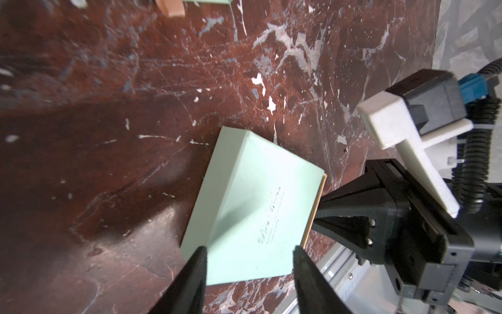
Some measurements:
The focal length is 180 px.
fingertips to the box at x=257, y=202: 3.1 centimeters
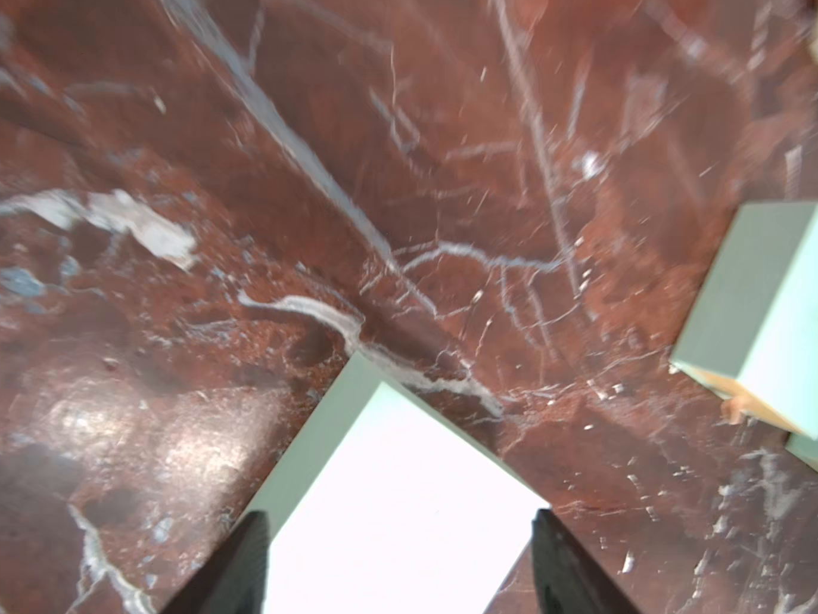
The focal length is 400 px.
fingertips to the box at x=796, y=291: 22.8 centimeters
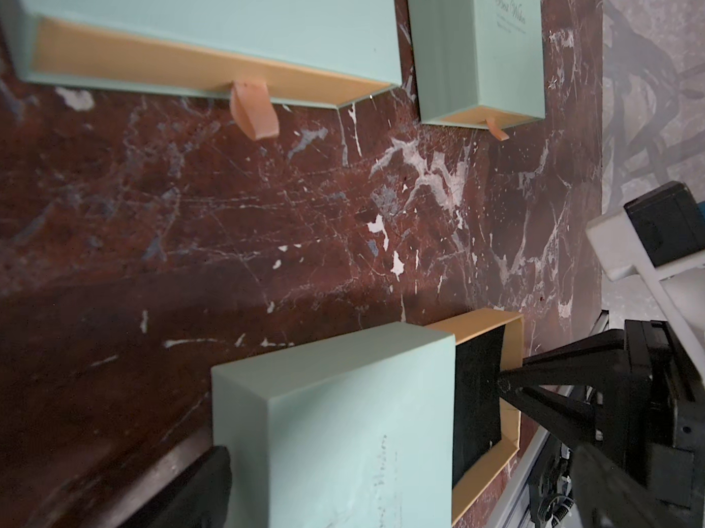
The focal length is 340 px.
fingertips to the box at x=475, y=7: 17.4 centimeters
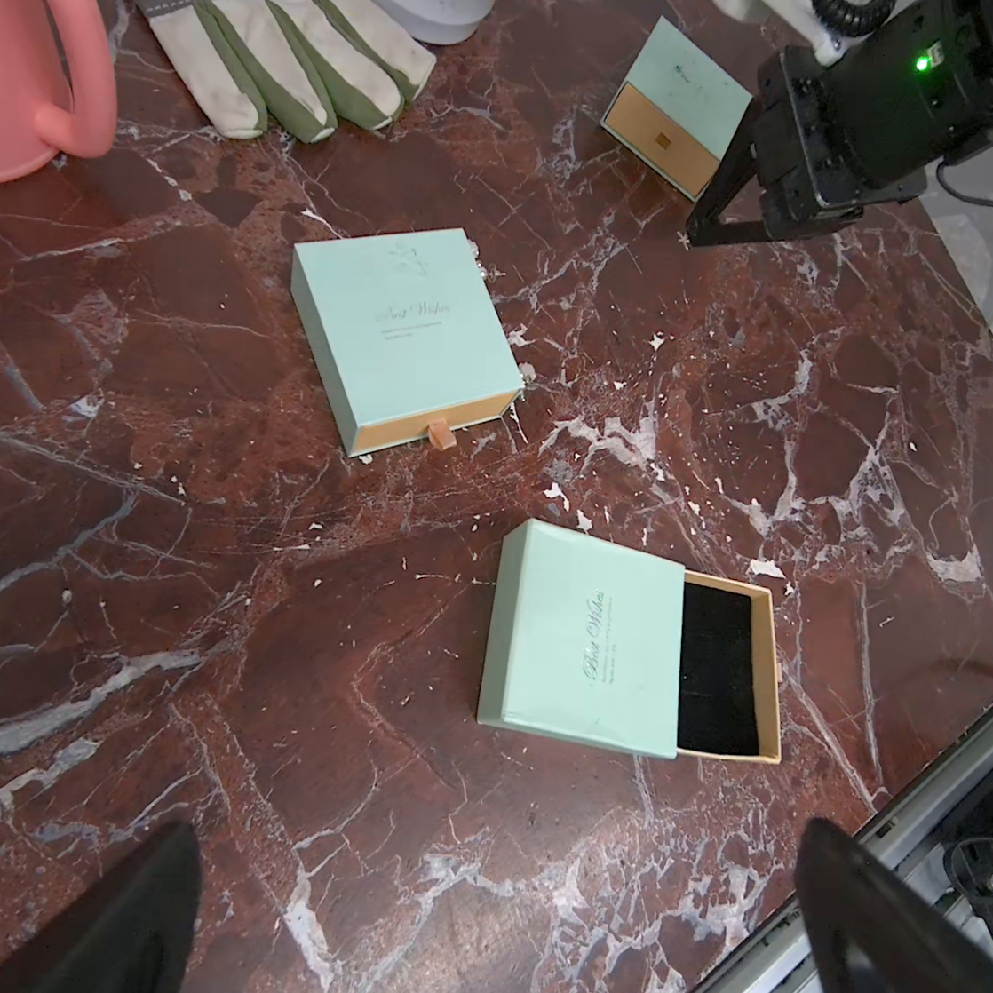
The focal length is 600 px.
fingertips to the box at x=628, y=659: 20.6 centimeters
